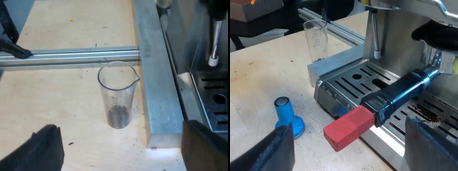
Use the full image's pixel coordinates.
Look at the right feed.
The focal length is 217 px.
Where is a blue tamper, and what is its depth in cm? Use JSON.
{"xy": [287, 117], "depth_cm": 36.0}
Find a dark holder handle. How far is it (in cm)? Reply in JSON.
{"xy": [401, 89], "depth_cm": 22.7}
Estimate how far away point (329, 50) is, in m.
0.622
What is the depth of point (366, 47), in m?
0.457
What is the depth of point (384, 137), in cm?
31.3
